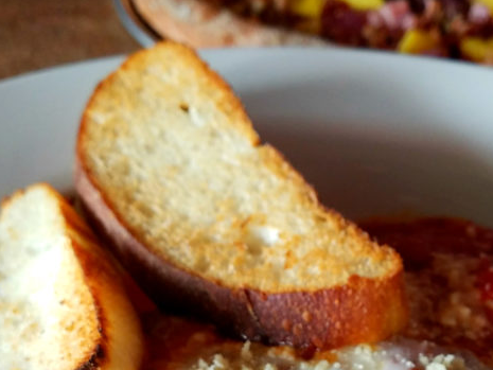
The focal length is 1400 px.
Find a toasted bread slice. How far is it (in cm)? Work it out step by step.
Location: (225, 211)
Edges: (91, 98), (382, 338)
Size in pixels = √((382 − 91)² + (338 − 98)²) = 377 px
Physical size ≈ 12.3 cm
Distance from the camera = focal length × physical size / size in pixels = 1400 × 12.3 / 377 = 45.7 cm
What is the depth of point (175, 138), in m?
0.478
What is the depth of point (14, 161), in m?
0.486
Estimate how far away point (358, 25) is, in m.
0.588
